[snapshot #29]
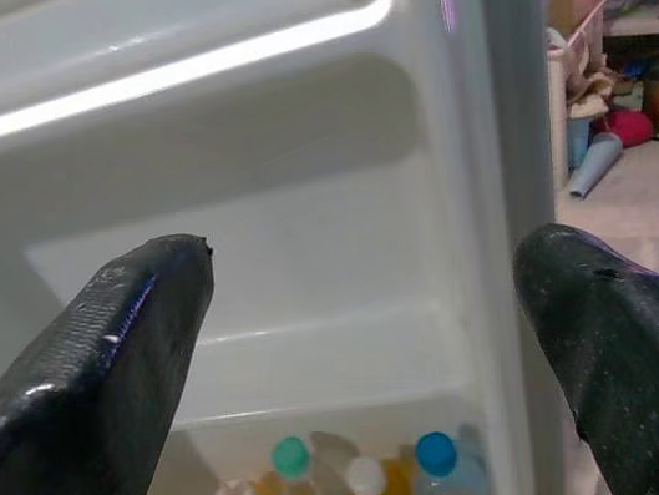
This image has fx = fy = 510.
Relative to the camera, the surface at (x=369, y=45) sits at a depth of 172mm.
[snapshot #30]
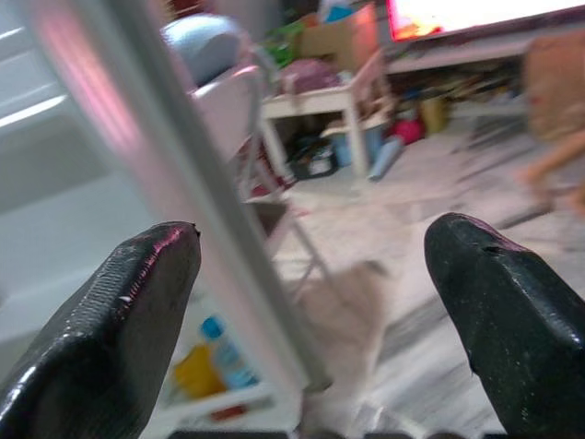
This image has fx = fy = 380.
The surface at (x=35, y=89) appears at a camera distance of 275mm.
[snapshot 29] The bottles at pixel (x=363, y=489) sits 433mm from the camera.
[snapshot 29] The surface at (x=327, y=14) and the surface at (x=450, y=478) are 365mm apart.
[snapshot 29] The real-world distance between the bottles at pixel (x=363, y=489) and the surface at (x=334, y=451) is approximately 38mm.
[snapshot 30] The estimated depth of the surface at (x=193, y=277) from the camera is 101mm.
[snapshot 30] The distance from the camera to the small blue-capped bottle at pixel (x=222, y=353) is 515mm.
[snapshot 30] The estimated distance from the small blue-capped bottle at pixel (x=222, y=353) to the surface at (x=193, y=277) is 453mm.
